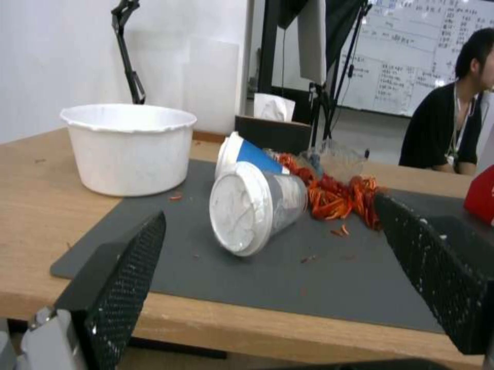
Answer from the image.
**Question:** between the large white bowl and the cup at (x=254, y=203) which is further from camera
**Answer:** Between the large white bowl and the cup at (x=254, y=203), the more distant from the lens is the large white bowl.

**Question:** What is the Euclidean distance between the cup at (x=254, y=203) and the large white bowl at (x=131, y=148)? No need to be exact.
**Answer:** The 3D distance between the cup at (x=254, y=203) and the large white bowl at (x=131, y=148) comes to 22 centimetres.

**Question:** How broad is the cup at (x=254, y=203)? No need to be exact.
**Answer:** The width of the cup at (x=254, y=203) is 12 centimetres.

